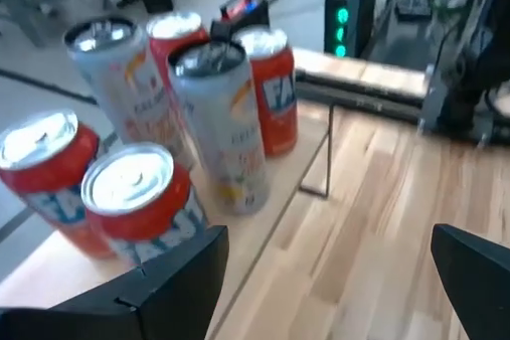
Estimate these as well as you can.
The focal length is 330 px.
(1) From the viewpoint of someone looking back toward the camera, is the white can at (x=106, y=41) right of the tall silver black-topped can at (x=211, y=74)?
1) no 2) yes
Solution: 2)
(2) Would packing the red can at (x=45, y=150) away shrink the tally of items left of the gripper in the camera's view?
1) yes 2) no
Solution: 1)
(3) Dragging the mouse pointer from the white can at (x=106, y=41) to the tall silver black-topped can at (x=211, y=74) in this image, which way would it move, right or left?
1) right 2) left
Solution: 1)
